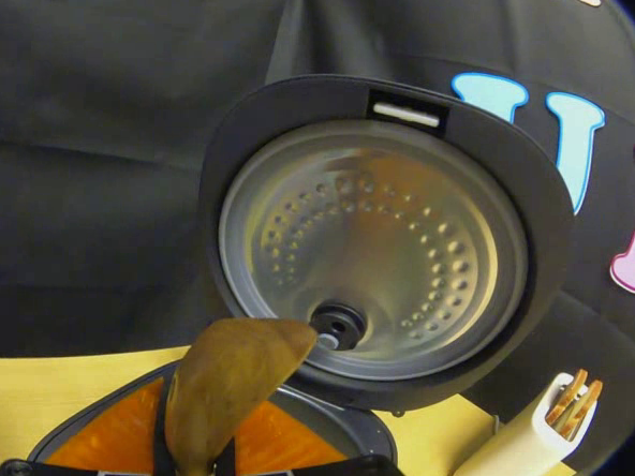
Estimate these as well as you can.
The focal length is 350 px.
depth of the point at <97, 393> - 0.358 metres
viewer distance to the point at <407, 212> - 0.185 metres
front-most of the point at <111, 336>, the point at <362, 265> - the point at <362, 265>
